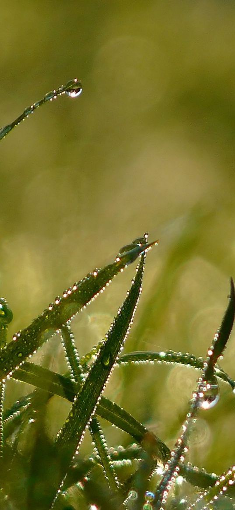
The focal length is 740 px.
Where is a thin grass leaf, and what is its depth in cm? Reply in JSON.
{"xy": [102, 406], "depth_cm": 7.2}
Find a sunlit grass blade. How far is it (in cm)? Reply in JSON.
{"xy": [99, 373], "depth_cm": 6.4}
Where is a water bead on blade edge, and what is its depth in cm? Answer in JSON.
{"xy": [209, 394], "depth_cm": 7.2}
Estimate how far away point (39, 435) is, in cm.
6.7
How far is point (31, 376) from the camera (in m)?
0.071
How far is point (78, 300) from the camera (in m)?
0.068
